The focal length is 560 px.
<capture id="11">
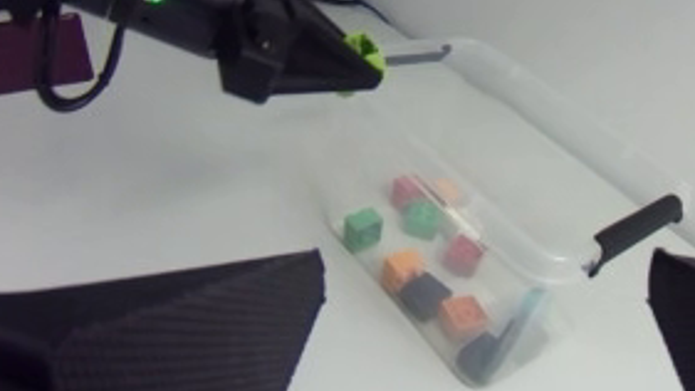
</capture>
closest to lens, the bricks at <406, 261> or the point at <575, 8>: bricks at <406, 261>
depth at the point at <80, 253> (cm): 47.6
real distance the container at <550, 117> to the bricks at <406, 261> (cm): 18.4
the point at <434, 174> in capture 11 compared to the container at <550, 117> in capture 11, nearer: point at <434, 174> in capture 11
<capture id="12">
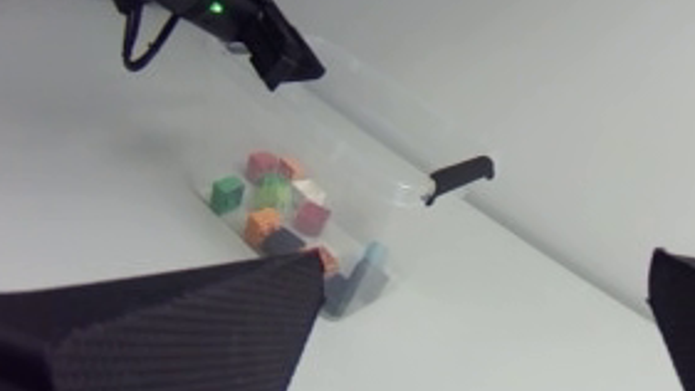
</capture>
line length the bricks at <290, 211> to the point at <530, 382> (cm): 29.4
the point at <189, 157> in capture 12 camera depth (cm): 68.3
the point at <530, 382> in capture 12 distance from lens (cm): 53.7
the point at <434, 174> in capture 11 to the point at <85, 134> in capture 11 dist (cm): 45.2
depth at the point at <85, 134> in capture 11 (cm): 61.3
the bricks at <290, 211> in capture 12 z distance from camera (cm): 52.2
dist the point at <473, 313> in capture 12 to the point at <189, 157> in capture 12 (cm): 38.5
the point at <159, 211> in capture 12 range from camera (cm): 57.7
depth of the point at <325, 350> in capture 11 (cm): 44.4
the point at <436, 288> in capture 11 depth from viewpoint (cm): 42.0
